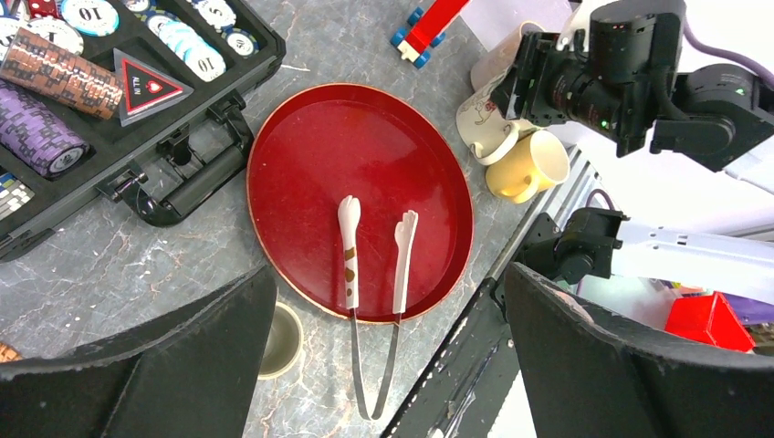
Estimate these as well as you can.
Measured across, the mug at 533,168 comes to 7.1 cm.
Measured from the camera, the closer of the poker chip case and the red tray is the poker chip case.
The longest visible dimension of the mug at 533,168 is 11.8 cm.
